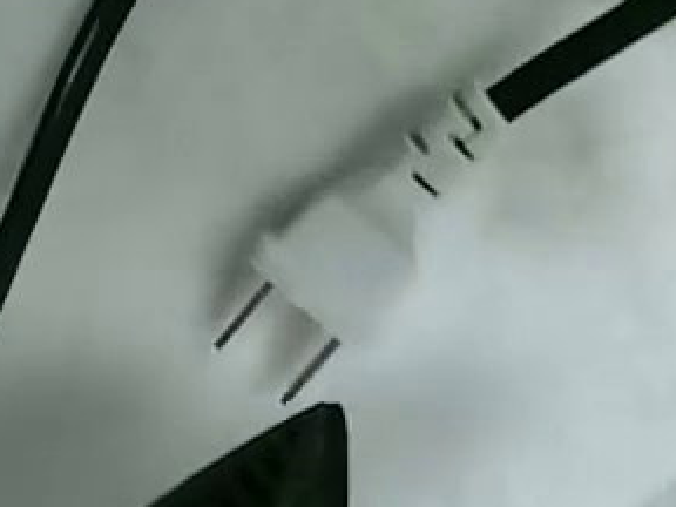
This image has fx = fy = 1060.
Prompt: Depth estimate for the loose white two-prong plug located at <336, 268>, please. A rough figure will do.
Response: Roughly 0.15 metres from the viewpoint.

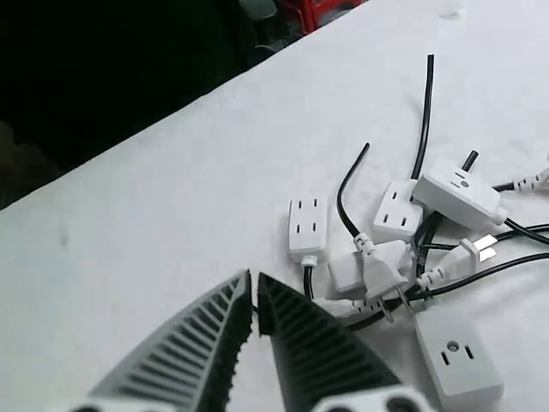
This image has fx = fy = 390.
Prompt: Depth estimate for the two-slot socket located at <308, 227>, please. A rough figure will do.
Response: Roughly 0.28 metres from the viewpoint.

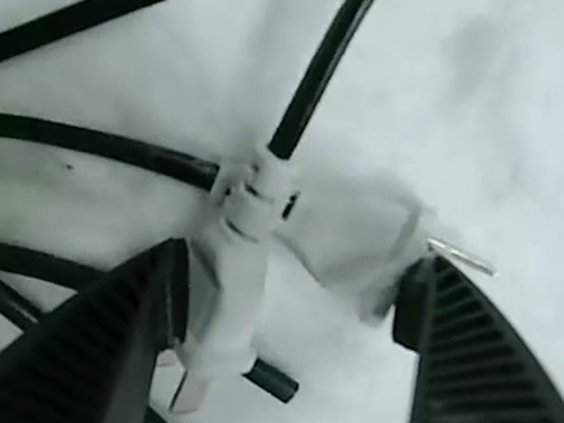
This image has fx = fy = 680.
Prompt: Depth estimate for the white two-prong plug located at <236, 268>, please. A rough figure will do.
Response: Roughly 0.12 metres from the viewpoint.

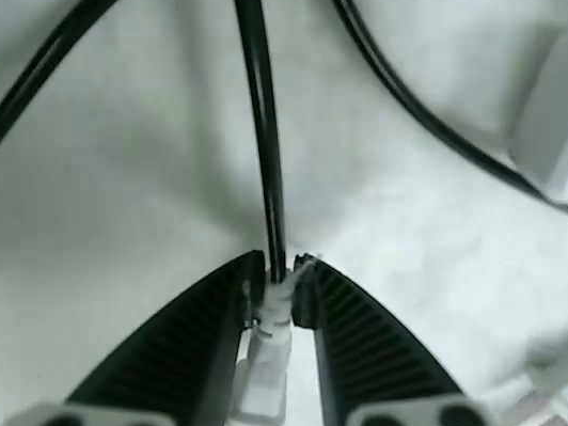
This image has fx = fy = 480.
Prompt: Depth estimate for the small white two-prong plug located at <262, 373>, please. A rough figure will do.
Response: Roughly 0.12 metres from the viewpoint.

